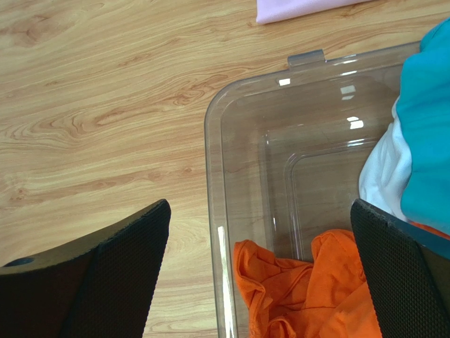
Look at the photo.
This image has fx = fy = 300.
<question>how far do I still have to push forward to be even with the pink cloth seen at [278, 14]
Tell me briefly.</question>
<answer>Around 314 millimeters forward.</answer>
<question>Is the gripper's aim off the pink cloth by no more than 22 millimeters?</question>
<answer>Nope</answer>
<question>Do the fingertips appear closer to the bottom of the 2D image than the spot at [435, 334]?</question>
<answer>Nope.</answer>
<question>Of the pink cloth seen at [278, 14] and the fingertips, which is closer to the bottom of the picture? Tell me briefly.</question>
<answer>The fingertips are closer to the bottom edge than the pink cloth seen at [278, 14].</answer>
